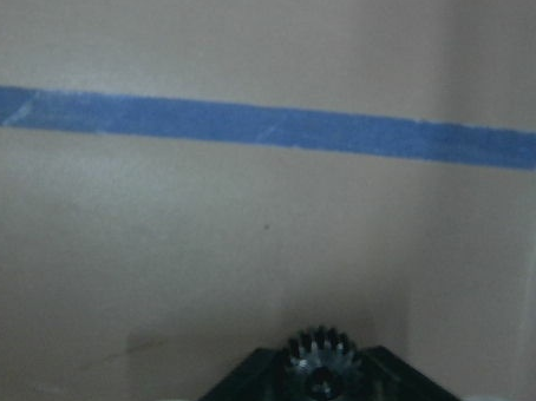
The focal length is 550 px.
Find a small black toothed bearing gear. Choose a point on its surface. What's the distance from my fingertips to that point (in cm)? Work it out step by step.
Where the fingertips would meet: pixel (317, 365), depth ~ 16.0 cm
Small black toothed bearing gear: pixel (322, 362), depth ~ 13.6 cm
Forward = object depth - fingertip depth = 13.6 - 16.0 = -2.4 cm
Right of the fingertips ~ 0.0 cm
Down from the fingertips ~ -0.9 cm
Total distance = sqrt(forward**2 + right**2 + down**2) = sqrt((-2.4)**2 + 0.0**2 + (-0.9)**2) = 2.6 cm
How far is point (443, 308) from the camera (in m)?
0.14
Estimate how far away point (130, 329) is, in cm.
14.5
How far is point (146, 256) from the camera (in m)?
0.14
